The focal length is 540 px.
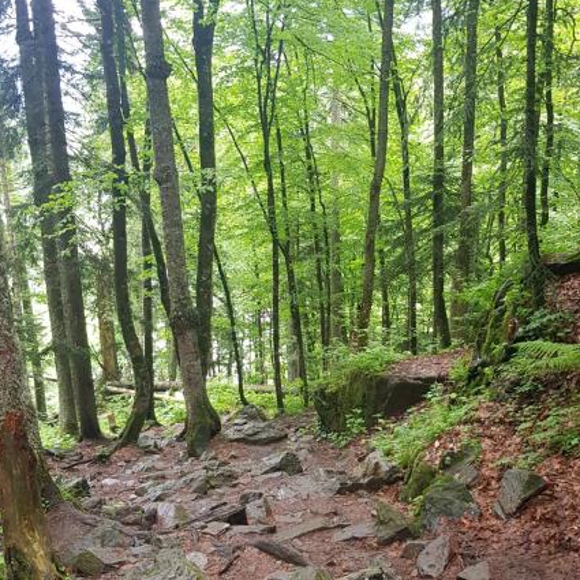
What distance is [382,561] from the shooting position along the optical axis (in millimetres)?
5010

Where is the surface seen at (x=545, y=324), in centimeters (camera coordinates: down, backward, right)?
(48, -743, 361)

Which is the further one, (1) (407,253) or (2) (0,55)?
(2) (0,55)

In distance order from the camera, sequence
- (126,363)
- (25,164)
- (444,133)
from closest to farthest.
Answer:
1. (444,133)
2. (25,164)
3. (126,363)

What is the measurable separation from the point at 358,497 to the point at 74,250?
10.9 meters

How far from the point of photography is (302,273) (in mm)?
20353

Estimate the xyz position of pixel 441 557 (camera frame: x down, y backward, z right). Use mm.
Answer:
(2476, -4756, 1400)

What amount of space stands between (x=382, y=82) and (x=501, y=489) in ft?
30.7

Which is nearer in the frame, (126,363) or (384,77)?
(384,77)

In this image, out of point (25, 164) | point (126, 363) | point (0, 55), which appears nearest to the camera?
point (0, 55)

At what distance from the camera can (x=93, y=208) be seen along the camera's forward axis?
16070mm

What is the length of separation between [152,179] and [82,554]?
8785 millimetres

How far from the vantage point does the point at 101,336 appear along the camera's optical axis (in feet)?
81.9

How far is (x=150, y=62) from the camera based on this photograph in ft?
35.6

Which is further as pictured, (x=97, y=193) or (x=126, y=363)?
(x=126, y=363)

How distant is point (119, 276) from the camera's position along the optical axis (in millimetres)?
13919

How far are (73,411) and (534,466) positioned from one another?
509 inches

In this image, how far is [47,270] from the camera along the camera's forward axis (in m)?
14.3

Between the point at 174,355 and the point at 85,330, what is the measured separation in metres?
14.2

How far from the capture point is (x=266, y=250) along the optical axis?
2166cm

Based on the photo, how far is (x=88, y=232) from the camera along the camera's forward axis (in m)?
15.1

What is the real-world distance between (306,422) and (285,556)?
798 centimetres

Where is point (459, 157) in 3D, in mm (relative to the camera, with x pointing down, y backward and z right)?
(-3554, -14732, 4593)
